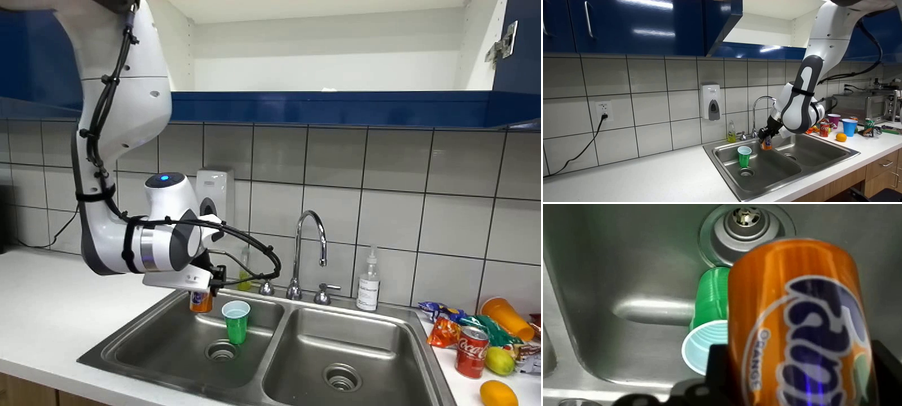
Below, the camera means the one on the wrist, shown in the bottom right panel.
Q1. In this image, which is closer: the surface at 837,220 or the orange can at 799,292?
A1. orange can at 799,292

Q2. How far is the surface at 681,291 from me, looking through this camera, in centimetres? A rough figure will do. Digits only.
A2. 51

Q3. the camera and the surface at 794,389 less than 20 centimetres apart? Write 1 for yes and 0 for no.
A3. 1

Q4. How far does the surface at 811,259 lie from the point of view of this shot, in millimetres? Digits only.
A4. 145

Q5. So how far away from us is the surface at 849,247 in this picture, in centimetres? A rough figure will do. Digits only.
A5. 46

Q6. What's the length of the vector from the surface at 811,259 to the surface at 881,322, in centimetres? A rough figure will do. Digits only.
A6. 37

